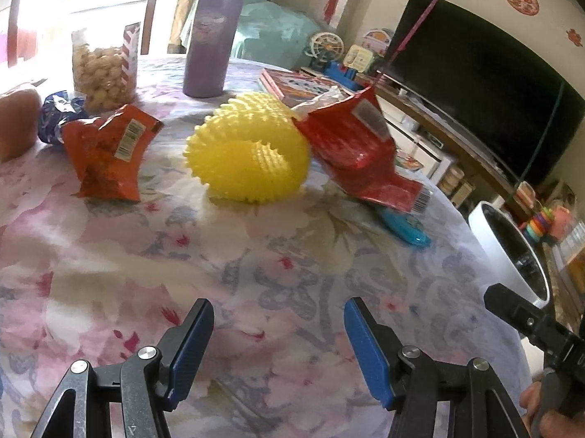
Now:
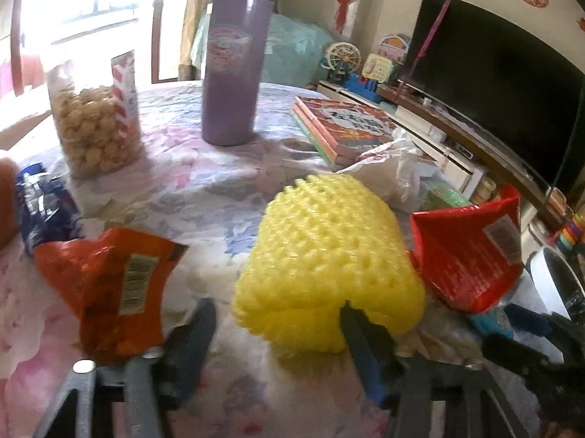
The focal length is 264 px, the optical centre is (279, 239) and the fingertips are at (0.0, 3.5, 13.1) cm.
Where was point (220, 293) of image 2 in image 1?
[179, 167]
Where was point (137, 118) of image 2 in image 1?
[135, 73]
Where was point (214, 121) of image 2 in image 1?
[192, 78]
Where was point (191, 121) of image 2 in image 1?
[176, 81]
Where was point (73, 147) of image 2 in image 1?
[86, 88]
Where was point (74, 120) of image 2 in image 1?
[90, 67]
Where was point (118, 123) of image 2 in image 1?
[122, 73]
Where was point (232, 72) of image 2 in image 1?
[209, 42]
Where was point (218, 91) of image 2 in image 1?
[197, 56]
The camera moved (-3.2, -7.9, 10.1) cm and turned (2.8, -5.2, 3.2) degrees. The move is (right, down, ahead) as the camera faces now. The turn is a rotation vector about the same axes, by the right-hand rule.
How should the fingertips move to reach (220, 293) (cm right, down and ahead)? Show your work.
Match in image 1: (179, 167)
Lens distortion: too large to triangulate
Estimated depth ≈ 14.0 cm
Right of the camera ≈ -3.2 cm
Down from the camera ≈ 3.0 cm
From the fingertips = (right, down, depth) - fingertips = (-3.2, 3.0, 14.0) - (0.0, 3.5, 13.1) = (-3.2, -0.5, 0.9) cm
Between the fingers? maybe
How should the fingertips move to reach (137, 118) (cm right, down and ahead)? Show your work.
Match in image 1: (135, 73)
Lens distortion: too large to triangulate
Estimated depth ≈ 20.4 cm
Right of the camera ≈ -13.6 cm
Down from the camera ≈ -11.5 cm
From the fingertips = (right, down, depth) - fingertips = (-13.6, -11.5, 20.4) - (0.0, 3.5, 13.1) = (-13.6, -15.0, 7.3) cm
Between the fingers? no
